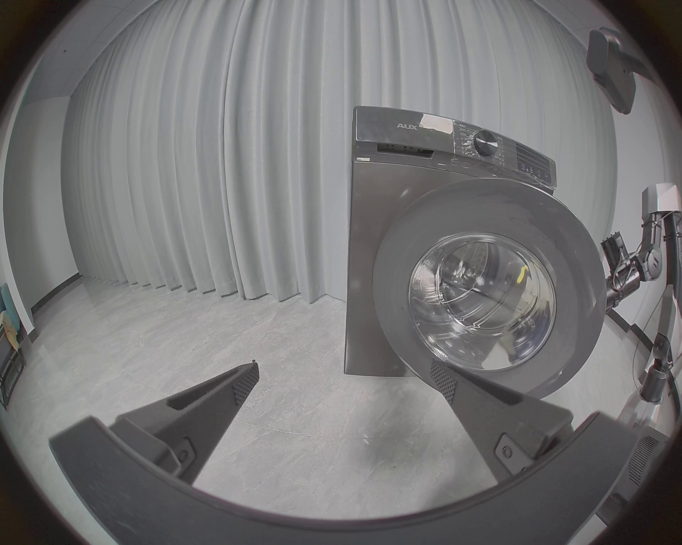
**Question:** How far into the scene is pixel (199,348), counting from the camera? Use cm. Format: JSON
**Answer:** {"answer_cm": 71.5}

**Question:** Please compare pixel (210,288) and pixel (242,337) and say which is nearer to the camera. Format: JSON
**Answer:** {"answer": "pixel (242,337)"}

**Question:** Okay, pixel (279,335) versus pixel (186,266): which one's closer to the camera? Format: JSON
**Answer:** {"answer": "pixel (279,335)"}

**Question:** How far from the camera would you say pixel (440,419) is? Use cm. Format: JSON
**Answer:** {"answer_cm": 48.4}

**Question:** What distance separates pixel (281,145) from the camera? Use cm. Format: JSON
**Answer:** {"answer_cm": 77.9}

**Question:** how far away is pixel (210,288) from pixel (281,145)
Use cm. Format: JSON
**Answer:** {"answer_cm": 101.8}

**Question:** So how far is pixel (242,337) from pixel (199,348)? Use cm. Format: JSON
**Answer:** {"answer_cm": 22.5}

